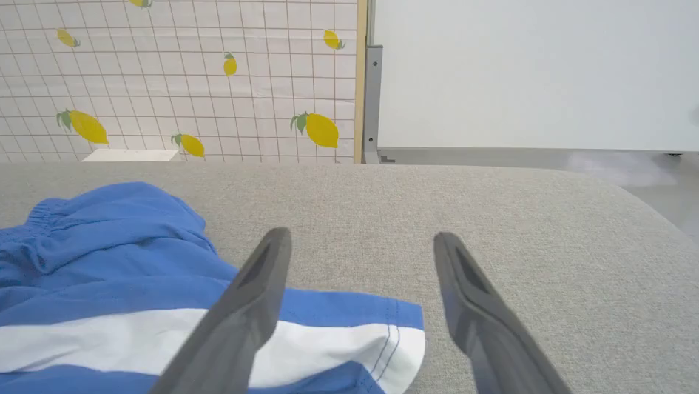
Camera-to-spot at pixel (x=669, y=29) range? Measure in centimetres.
92.9 cm
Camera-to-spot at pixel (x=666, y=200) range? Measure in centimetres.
102.3 cm
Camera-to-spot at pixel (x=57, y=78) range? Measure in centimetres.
85.1 cm
